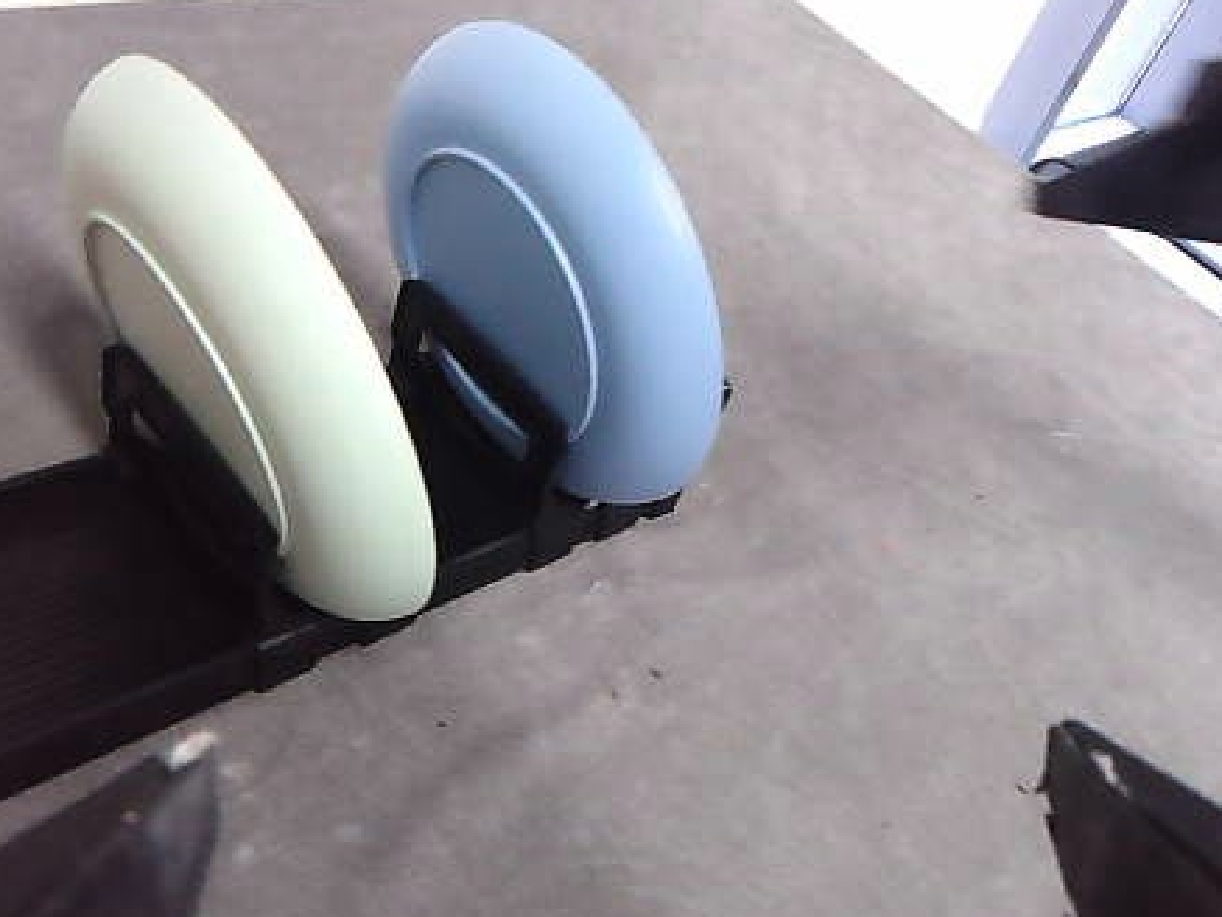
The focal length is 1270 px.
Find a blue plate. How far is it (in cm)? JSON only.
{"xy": [535, 202], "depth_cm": 42.8}
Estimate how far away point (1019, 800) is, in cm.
53.9
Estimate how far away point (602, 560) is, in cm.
56.2
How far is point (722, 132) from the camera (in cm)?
90.4
